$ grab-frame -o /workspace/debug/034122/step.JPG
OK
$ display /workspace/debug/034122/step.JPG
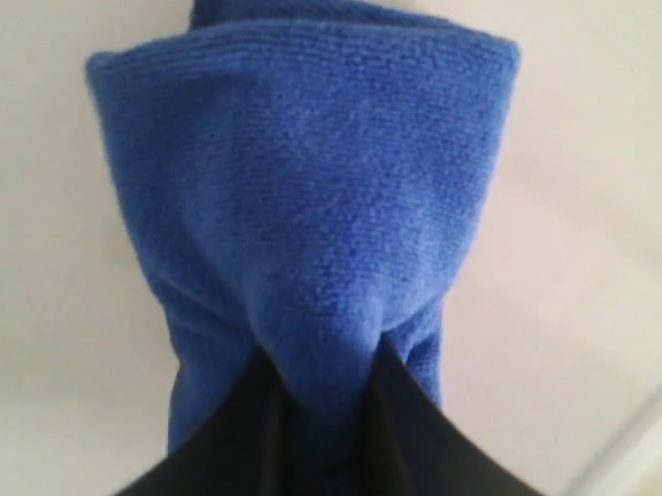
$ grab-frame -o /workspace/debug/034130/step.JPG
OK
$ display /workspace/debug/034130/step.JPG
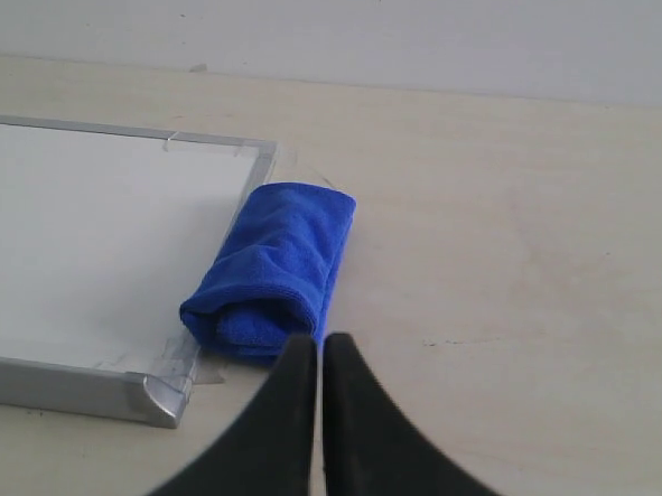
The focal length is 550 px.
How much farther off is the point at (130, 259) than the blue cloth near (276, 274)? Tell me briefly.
About 7.2 centimeters further away.
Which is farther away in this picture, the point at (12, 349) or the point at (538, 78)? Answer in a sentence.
The point at (538, 78) is further away.
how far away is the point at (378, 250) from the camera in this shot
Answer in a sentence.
It's about 41.5 centimeters away.
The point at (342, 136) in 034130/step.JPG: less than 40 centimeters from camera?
no
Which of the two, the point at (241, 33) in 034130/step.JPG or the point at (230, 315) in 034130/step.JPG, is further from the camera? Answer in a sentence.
The point at (241, 33) in 034130/step.JPG is further away.
